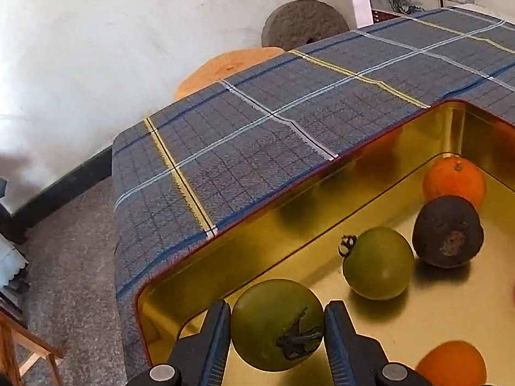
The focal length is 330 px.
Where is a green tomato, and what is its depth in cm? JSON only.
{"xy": [275, 325], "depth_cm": 11.0}
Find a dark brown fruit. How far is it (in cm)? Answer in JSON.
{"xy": [447, 231], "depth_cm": 15.1}
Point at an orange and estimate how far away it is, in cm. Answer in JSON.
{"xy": [455, 183], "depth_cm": 16.7}
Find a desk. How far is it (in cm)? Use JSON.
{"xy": [331, 102], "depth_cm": 30.4}
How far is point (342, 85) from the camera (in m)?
0.32
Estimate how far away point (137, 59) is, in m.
1.28
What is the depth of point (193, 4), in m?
1.21
